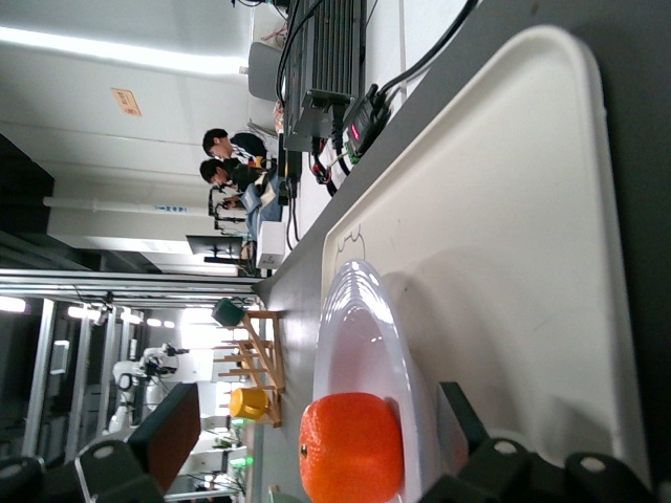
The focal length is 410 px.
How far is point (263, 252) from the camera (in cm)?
109.6
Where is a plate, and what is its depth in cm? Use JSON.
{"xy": [364, 356], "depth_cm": 32.8}
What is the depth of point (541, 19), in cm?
15.6
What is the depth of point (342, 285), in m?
0.32
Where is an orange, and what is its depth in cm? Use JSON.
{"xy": [350, 442], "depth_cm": 23.1}
